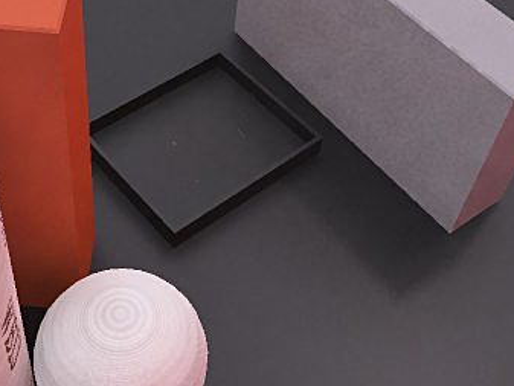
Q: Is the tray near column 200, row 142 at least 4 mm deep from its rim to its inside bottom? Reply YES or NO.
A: YES.
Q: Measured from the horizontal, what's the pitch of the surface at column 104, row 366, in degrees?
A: 35°.
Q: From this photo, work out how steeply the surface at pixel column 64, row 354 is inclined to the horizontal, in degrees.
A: 43°.
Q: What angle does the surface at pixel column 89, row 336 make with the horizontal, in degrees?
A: 23°.
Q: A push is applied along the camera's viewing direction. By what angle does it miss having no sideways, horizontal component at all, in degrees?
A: 37°.
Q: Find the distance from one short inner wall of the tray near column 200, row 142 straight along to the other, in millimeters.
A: 73 mm.
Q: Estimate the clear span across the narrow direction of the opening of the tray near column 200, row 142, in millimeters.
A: 60 mm.
